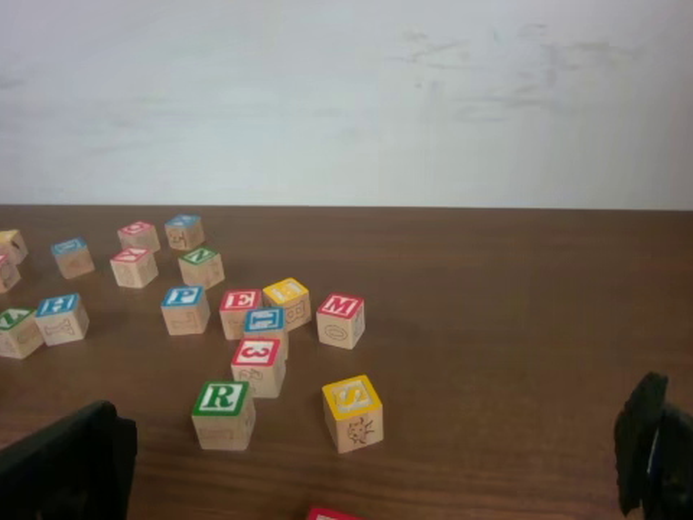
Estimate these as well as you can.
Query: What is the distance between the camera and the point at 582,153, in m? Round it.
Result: 0.56 m
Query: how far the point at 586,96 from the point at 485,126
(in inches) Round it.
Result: 5 in
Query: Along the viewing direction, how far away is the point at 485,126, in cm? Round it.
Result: 56 cm
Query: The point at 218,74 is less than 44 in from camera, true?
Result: Yes
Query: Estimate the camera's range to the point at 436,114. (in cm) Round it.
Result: 56 cm
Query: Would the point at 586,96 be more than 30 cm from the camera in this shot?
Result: Yes
